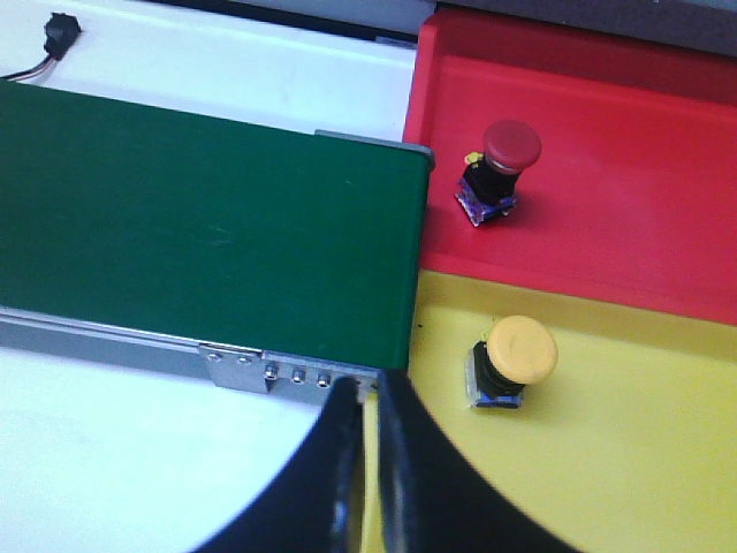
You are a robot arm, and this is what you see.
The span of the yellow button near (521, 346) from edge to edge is 3.7cm.
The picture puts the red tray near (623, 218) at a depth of 43.9cm.
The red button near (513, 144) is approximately 3.7cm in width.
